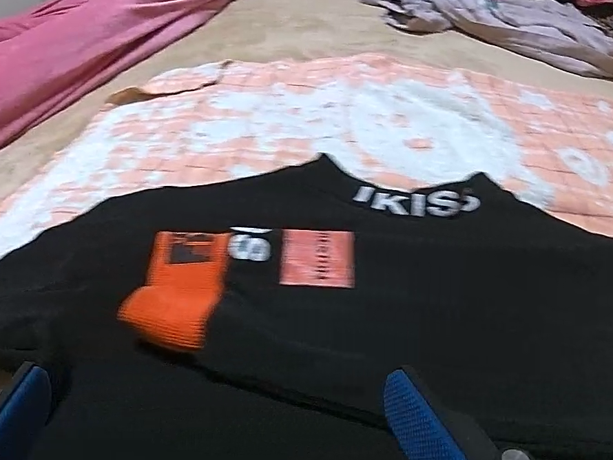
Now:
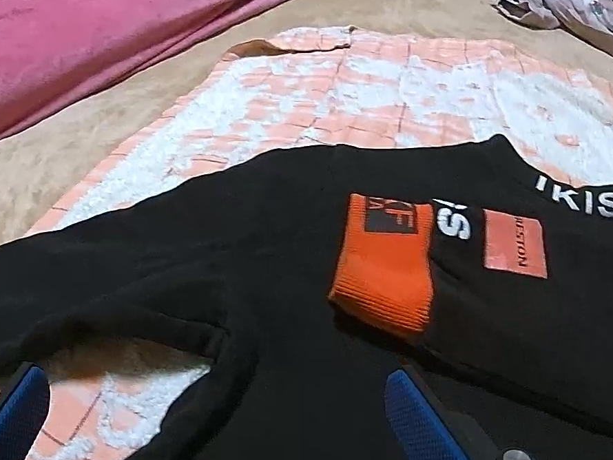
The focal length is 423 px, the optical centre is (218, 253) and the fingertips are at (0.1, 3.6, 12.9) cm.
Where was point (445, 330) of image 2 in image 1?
[223, 346]
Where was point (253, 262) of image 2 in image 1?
[73, 298]
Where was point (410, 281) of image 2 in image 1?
[194, 306]
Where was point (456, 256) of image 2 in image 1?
[247, 277]
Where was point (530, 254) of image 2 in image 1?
[334, 266]
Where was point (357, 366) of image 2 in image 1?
[159, 381]
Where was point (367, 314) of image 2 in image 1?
[152, 337]
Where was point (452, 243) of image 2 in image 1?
[245, 266]
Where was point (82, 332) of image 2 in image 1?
out of view
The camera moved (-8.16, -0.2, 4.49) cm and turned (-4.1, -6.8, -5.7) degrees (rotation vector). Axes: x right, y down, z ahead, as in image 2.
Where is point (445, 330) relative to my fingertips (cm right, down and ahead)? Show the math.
Same point in image 1: (223, 346)
Lens distortion: too large to triangulate
Depth by eye ≈ 16.7 cm
Right of the camera ≈ 10.2 cm
Down from the camera ≈ 3.4 cm
From the fingertips = (right, down, depth) − fingertips = (10.2, 3.4, 16.7) − (0.1, 3.6, 12.9) = (10.1, -0.2, 3.8) cm
Between the fingers? no
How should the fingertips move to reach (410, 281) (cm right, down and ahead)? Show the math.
Same point in image 1: (194, 306)
Lens distortion: too large to triangulate
Depth by eye ≈ 18.8 cm
Right of the camera ≈ 9.2 cm
Down from the camera ≈ 1.4 cm
From the fingertips = (right, down, depth) − fingertips = (9.2, 1.4, 18.8) − (0.1, 3.6, 12.9) = (9.1, -2.2, 5.9) cm
Between the fingers? no
